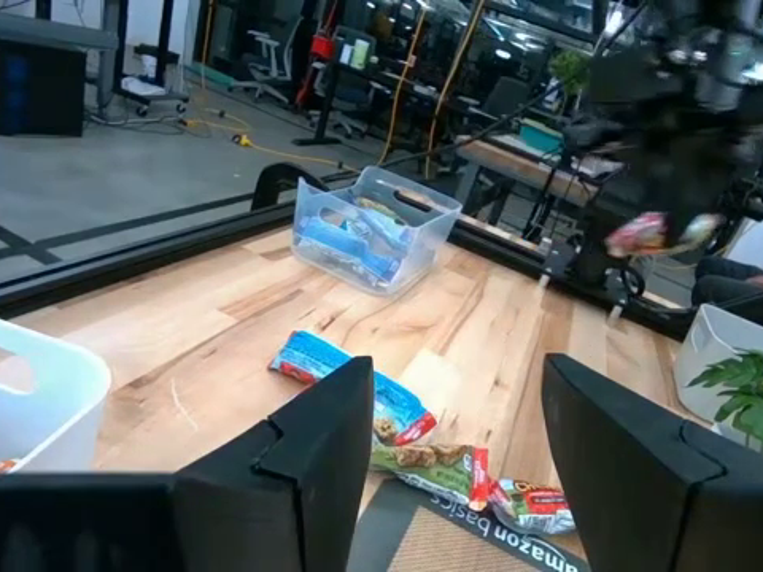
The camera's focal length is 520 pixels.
State the lateral offset of the loose bars near (398, 409) with respect to the gripper tips. I need it in cm. -> About 2.2 cm to the left, I think.
Estimate how much forward motion is left before the fingertips come level with the loose bars near (398, 409). I need it in cm. -> 19.9 cm along the approach axis.
To aim at the loose bars near (398, 409), must I shift up or down in what my camera sees? -> Looks like down.
